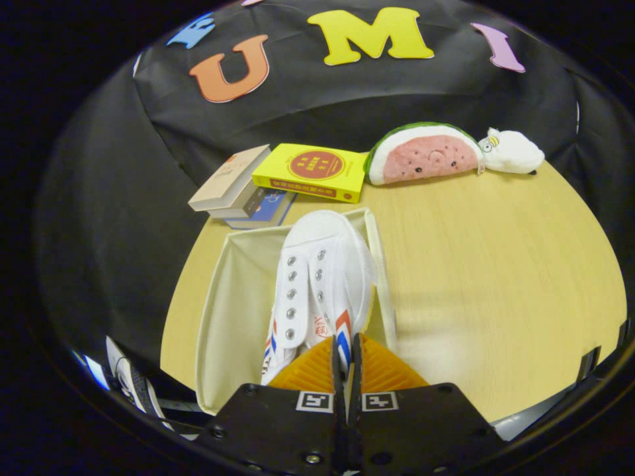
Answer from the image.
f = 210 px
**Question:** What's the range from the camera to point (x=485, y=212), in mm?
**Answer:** 311 millimetres

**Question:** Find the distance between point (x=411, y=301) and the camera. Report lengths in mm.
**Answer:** 270 millimetres

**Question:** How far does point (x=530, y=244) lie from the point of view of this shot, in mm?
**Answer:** 229 millimetres

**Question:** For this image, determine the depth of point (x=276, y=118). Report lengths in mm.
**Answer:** 586 millimetres

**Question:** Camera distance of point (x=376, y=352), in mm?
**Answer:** 105 millimetres

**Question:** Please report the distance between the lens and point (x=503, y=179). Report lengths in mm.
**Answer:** 339 millimetres

